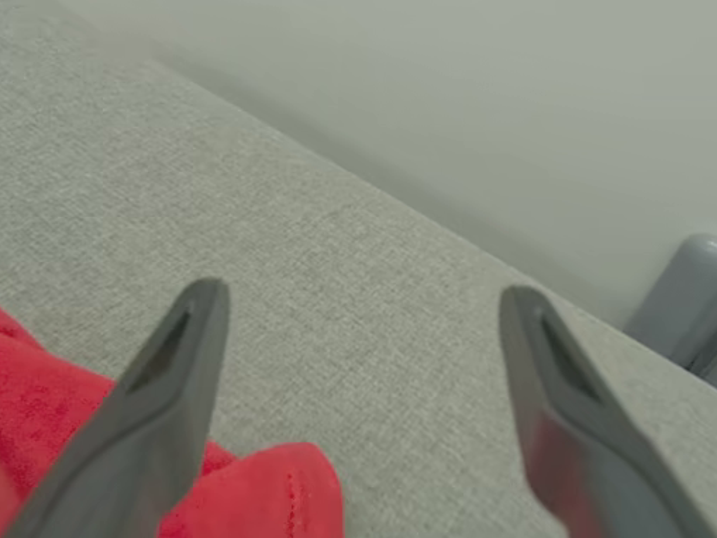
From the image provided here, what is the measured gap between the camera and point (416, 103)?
1.865 feet

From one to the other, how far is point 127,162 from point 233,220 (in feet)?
0.172

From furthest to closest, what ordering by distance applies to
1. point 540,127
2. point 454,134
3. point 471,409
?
point 454,134, point 540,127, point 471,409

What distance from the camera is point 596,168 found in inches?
19.61

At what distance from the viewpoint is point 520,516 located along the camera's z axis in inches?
7.62

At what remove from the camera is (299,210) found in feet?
0.909

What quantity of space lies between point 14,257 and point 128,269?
0.037 meters

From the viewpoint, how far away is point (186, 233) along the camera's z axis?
0.832 feet

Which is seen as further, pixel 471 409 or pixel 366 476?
pixel 471 409

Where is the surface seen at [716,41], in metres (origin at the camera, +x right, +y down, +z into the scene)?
(0.210, -0.134, 0.400)

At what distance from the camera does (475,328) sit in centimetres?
24.6

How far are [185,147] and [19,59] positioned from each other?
98 millimetres

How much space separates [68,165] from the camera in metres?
0.269

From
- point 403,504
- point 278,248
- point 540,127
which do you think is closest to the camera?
point 403,504

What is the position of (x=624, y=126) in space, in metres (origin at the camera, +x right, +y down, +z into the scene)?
(0.181, -0.098, 0.465)

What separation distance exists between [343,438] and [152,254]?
96mm

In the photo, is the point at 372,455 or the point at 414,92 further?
the point at 414,92

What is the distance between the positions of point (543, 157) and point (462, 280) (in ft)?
0.943

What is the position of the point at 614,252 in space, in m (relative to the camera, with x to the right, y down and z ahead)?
(0.198, -0.013, 0.530)

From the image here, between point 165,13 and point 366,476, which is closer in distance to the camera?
point 366,476

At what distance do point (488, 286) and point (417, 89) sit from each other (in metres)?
0.329

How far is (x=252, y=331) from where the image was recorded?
0.226 m

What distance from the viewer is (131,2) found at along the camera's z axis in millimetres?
736
